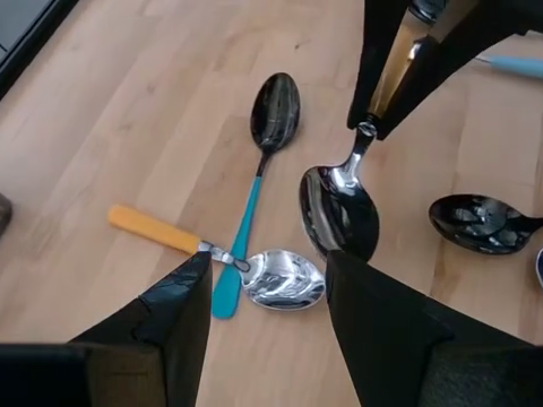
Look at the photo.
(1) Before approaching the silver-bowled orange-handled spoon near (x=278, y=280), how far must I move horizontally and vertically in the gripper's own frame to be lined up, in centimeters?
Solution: The gripper should go 2.1 cm right and 6.9 cm down.
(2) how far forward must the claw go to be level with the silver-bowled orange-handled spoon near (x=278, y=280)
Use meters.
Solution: 0.108 m from the fingertips.
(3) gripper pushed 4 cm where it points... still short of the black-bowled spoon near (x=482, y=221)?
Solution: yes
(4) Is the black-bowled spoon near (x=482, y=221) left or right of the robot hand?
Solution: Hmm, right.
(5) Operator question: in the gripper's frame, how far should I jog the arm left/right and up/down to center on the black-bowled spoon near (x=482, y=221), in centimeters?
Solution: To center the black-bowled spoon near (x=482, y=221) on the tool axis, the gripper moves 14.1 cm right and 2.7 cm down.
